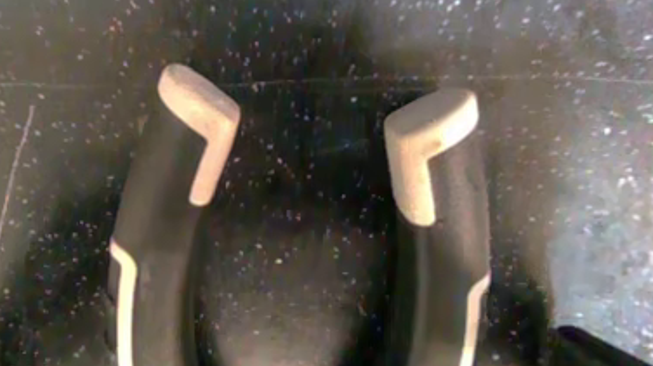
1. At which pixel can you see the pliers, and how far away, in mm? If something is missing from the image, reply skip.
(162, 280), 82 millimeters
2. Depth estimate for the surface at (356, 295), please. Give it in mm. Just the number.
98
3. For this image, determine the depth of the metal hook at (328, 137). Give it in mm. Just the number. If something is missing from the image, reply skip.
skip
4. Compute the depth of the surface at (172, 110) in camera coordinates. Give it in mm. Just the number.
77
